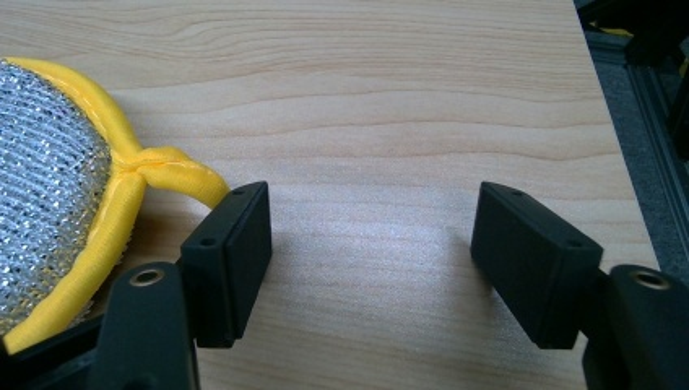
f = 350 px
**Question:** Calculate the distance from point [650, 158] to point [176, 21].
Options: 52 inches | 24 inches | 35 inches
**Answer:** 52 inches

**Question:** Calculate the distance from point [569, 358] to point [439, 52].
Options: 5 inches | 9 inches
**Answer:** 5 inches

**Question:** Calculate the distance from point [202, 142] to point [683, 129].
Options: 256 inches | 121 inches | 57 inches
**Answer:** 57 inches

**Question:** Which lies at the greater depth: point [176, 21] or point [306, 151]?
Options: point [306, 151] | point [176, 21]
**Answer:** point [176, 21]

**Question:** Point [202, 142]: more than 2 inches from the lens or not?
Options: Yes | No
**Answer:** Yes

**Question:** camera-to-point [683, 129] minus camera-to-point [569, 358]?
Options: 4 inches | 18 inches | 39 inches | 9 inches
**Answer:** 39 inches

**Question:** Which one is farther, camera-wise: point [439, 52] or point [650, 158]?
Options: point [650, 158] | point [439, 52]
**Answer:** point [650, 158]

